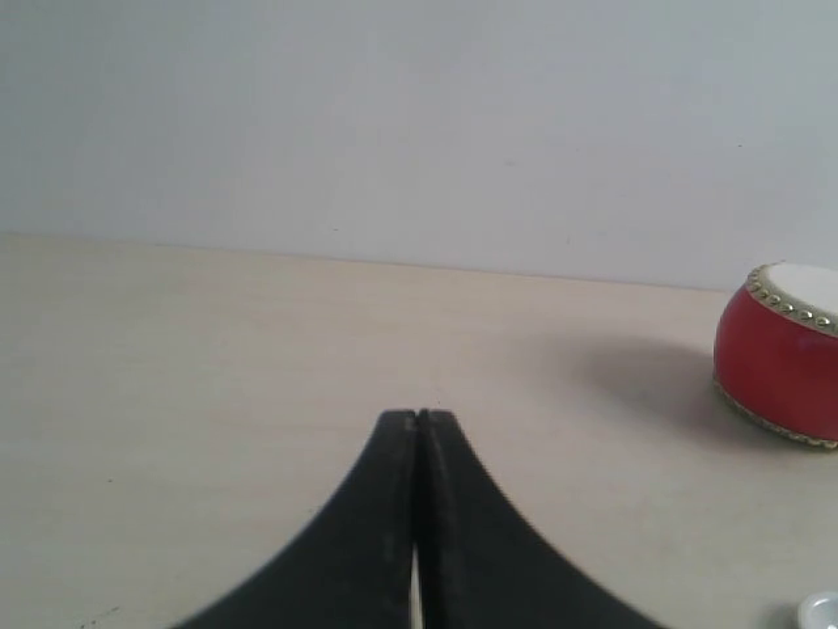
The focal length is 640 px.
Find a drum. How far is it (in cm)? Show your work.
Position in the image: (784, 353)
Opposite edges: (775, 264), (775, 430)
Size in pixels = 430 - 264 = 166 px
Physical size ≈ 13.1 cm
Depth = focal length · physical size / size in pixels = 640 · 13.1 / 166 = 50.5 cm
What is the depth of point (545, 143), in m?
0.657
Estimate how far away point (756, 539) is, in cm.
39.6
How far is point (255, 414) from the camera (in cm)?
45.3
